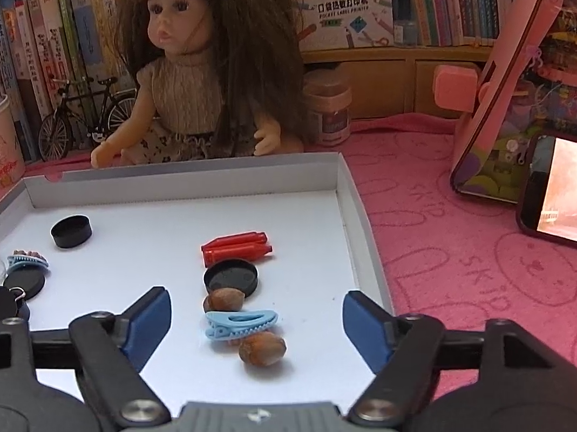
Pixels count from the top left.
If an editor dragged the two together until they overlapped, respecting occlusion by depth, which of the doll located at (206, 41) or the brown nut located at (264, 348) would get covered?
the doll
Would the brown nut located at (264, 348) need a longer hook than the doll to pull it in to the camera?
no
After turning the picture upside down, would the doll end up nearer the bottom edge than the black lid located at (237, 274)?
yes
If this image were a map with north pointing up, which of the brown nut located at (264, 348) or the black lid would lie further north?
the black lid
